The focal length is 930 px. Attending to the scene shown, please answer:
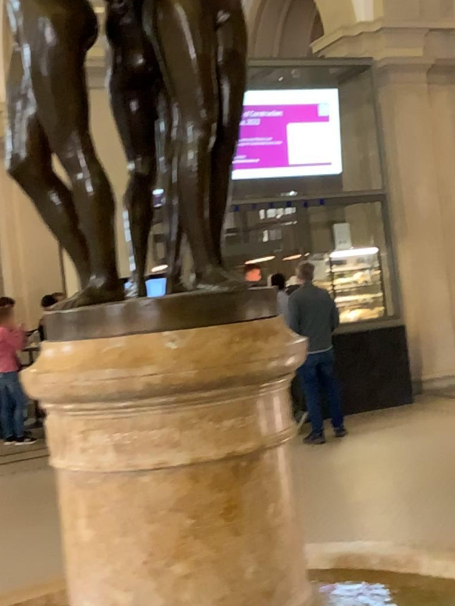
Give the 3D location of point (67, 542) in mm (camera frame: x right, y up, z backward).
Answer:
(-281, -422, -1678)

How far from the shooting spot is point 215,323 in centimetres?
161

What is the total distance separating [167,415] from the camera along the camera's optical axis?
1.58m

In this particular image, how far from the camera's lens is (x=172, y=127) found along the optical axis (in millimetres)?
1640

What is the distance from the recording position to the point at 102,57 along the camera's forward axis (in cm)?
172

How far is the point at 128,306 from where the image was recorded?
166 centimetres

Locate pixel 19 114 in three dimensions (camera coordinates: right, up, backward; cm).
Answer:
(-38, 34, -170)

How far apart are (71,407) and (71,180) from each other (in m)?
0.41

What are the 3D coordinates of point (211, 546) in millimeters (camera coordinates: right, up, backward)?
(-26, -412, -1595)

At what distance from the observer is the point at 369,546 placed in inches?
103

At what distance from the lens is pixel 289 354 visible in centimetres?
167

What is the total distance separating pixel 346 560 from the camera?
2.59 m

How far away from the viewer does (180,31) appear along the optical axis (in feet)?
5.33
